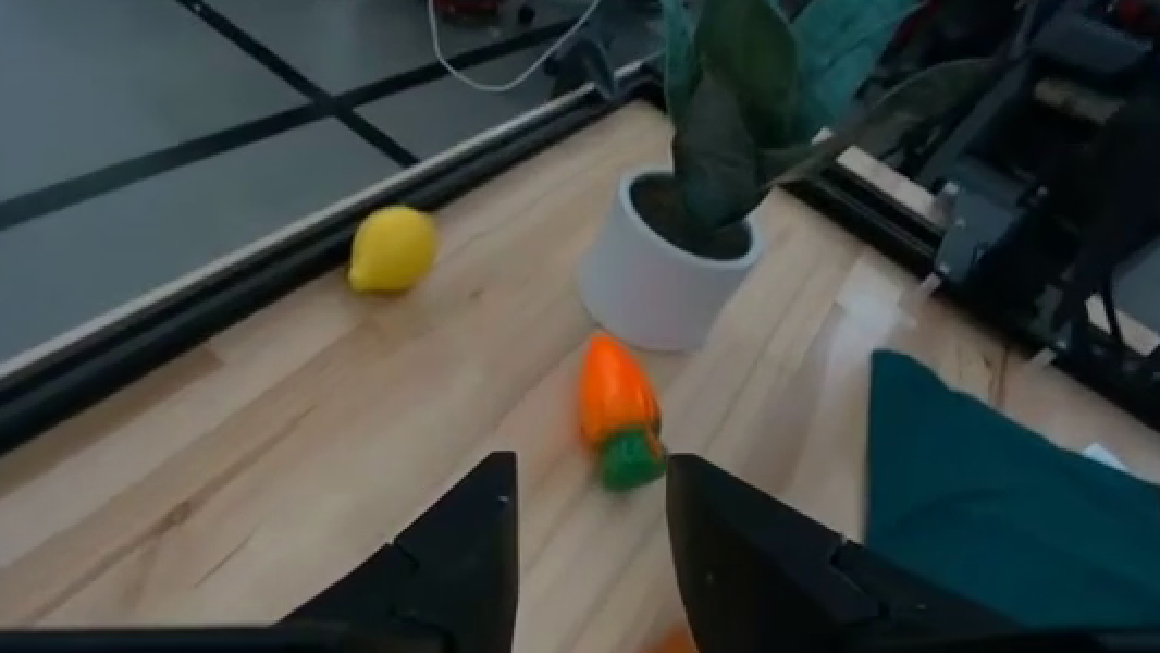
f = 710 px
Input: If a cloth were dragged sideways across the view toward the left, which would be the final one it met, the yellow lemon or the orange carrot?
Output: The yellow lemon.
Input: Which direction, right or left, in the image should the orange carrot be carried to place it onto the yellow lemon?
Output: Left.
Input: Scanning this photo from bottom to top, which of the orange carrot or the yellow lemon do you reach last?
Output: The yellow lemon.
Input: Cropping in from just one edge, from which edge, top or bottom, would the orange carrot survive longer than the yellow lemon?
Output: Top.
